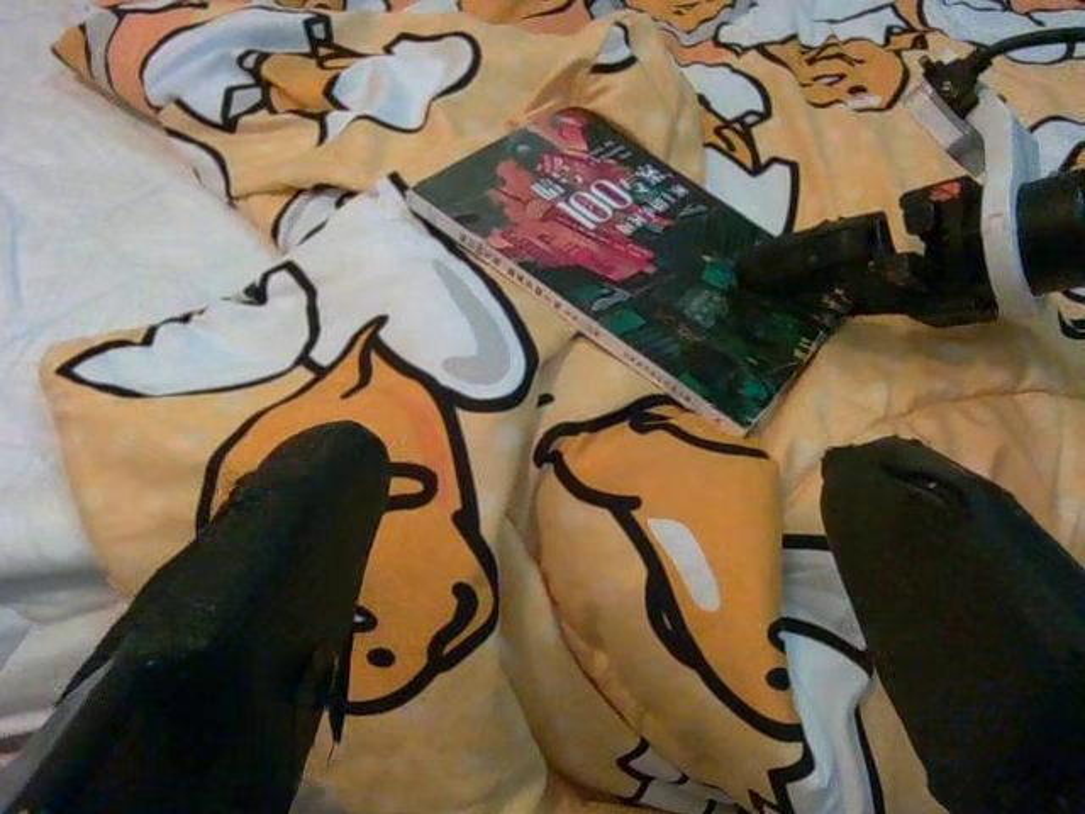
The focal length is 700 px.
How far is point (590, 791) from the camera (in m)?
0.301
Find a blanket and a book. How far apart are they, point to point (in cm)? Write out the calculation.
Blanket: pixel (604, 623), depth ≈ 26.0 cm
Book: pixel (563, 207), depth ≈ 35.6 cm
Gap in the image plane ≈ 18.5 cm
Depth gap = 35.6 − 26.0 = 9.6 cm
Distance = √(gap in the image plane² + depth gap²) = √(18.5² + 9.6²) = 20.8 cm
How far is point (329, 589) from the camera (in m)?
0.080
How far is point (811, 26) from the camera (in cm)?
56.9
